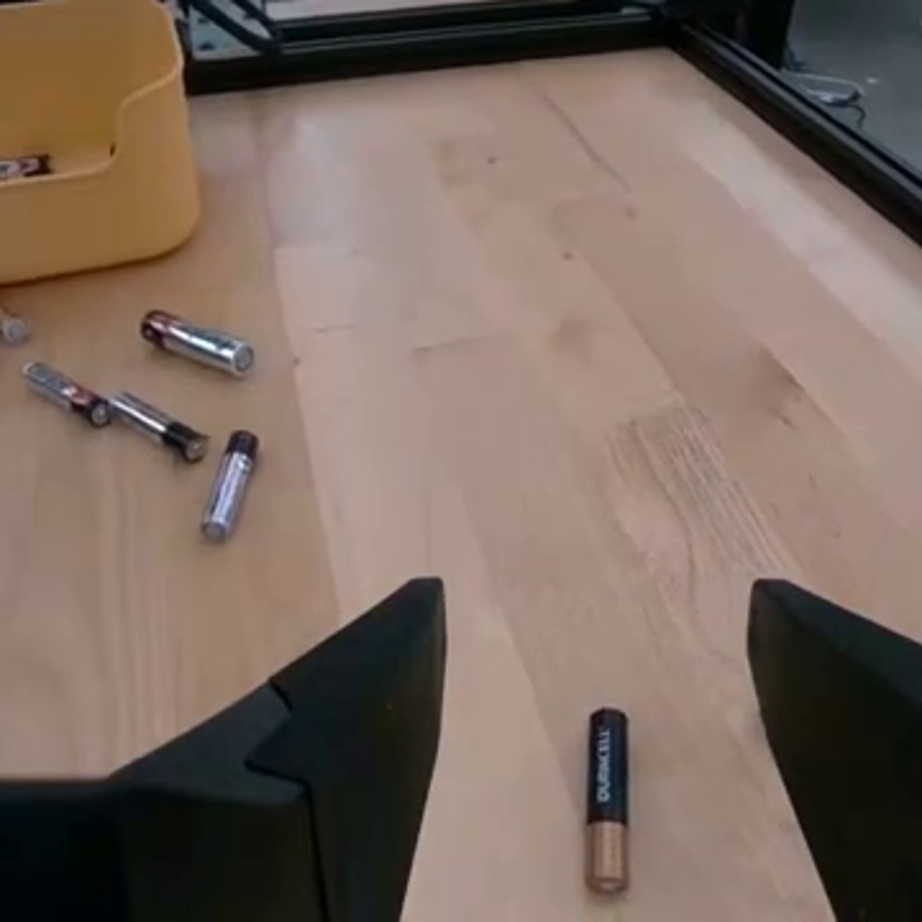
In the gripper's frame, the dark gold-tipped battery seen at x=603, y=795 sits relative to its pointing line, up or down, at 9.3 cm down.
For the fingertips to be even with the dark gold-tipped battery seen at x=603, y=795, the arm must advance 6.8 cm.
